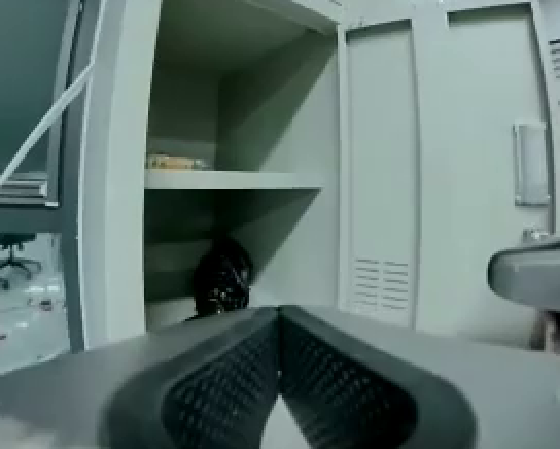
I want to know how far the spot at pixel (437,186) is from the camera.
~32.8 centimeters.
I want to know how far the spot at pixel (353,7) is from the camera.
~36.0 centimeters.
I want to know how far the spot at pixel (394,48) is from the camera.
~33.0 centimeters.
